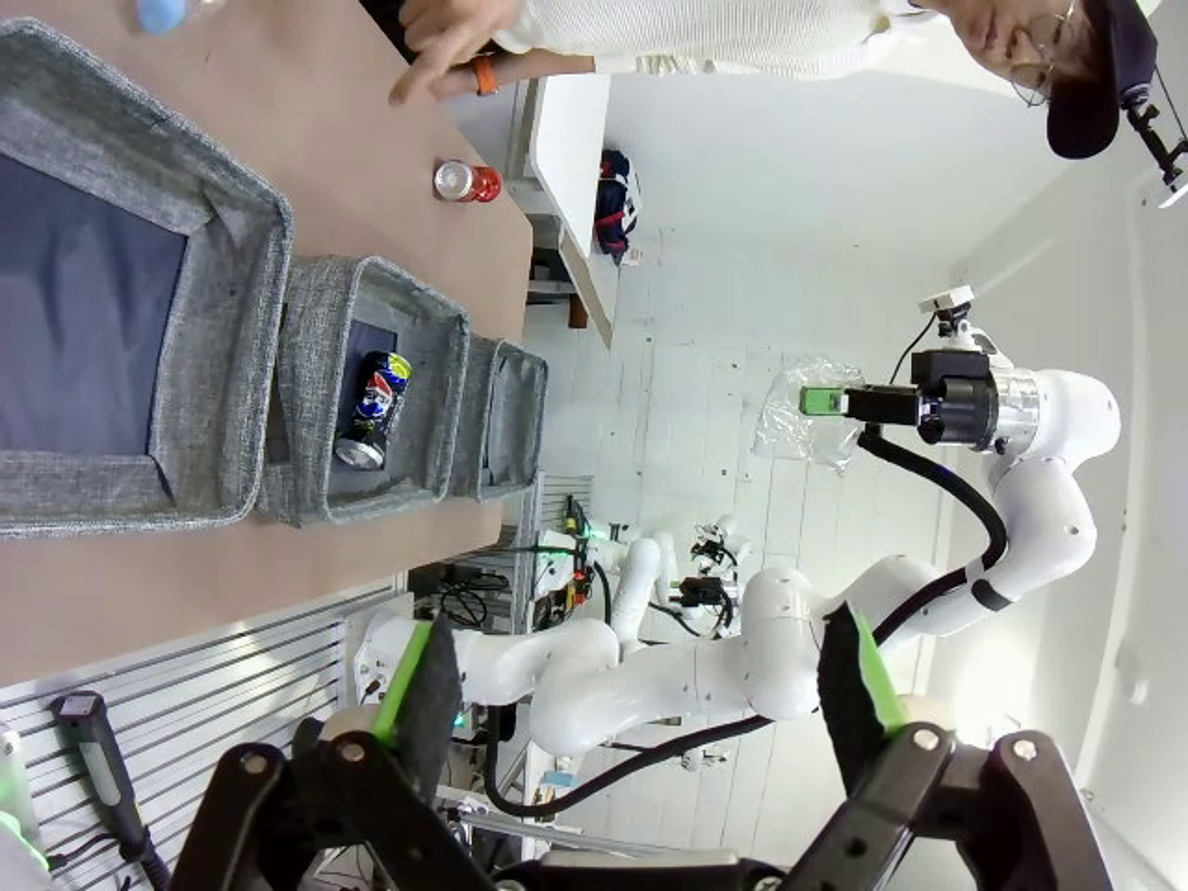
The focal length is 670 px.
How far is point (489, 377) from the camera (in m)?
0.841
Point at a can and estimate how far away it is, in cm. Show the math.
Location: (361, 446)
Opposite edges: (355, 468), (391, 353)
Apparent size = sqrt((391 - 355)^2 + (468 - 353)^2) = 121 px
Physical size: about 12.2 cm
Distance from the camera = focal length * physical size / apparent size = 670 * 12.2 / 121 = 67.6 cm
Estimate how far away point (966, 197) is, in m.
2.497
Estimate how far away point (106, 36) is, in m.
0.272
